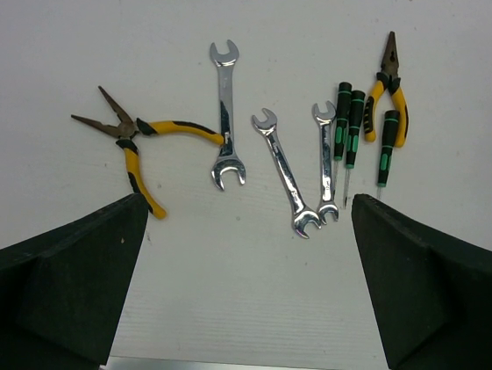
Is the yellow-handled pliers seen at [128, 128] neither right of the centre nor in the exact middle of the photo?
Yes.
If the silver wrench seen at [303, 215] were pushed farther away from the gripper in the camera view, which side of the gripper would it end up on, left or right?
Right.
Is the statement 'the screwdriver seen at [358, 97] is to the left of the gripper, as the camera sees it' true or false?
False.
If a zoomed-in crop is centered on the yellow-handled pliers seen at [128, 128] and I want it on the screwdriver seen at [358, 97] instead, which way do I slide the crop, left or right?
Right.
